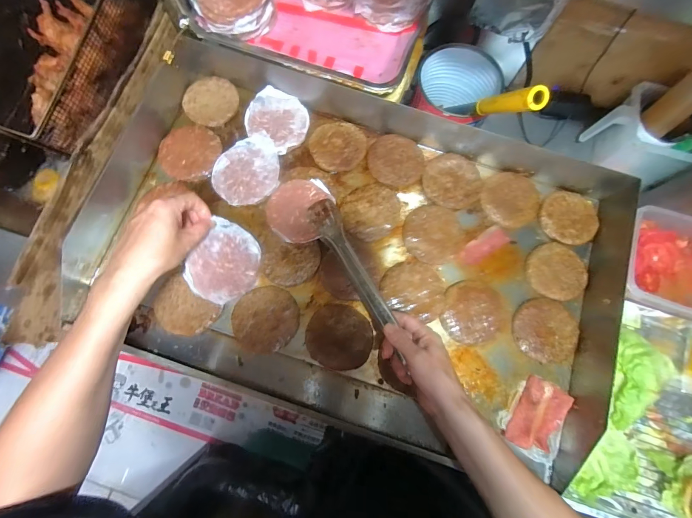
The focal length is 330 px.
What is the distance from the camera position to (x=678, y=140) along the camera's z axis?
607 millimetres

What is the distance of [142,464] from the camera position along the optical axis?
3.787 feet

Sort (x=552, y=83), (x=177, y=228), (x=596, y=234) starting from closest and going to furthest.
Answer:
(x=177, y=228) < (x=596, y=234) < (x=552, y=83)

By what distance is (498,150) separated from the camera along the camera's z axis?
543mm

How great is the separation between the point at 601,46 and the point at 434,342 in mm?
608

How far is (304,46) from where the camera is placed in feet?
1.70

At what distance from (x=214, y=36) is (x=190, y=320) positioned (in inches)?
16.82

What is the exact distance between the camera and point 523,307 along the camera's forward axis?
50.9 centimetres

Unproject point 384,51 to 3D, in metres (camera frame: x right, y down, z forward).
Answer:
(0.059, -0.322, 0.515)

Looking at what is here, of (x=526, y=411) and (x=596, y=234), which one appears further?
(x=596, y=234)

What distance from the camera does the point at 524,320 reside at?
1.646 ft

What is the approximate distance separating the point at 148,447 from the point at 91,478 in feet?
0.64

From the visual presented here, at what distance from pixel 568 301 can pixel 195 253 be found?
544 mm

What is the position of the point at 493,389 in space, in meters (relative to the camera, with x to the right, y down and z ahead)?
(0.215, 0.190, 0.487)

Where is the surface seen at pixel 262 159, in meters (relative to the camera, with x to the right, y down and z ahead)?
(-0.136, -0.163, 0.542)

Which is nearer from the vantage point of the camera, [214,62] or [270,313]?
[270,313]

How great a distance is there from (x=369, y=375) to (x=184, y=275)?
0.29 metres

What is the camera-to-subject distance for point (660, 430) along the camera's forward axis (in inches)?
23.78

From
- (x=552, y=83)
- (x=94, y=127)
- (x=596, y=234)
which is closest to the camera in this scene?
(x=94, y=127)

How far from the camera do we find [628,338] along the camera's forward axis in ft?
1.83

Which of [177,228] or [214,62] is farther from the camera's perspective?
[214,62]

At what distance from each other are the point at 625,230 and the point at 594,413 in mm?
256

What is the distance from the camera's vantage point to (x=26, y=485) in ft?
0.92
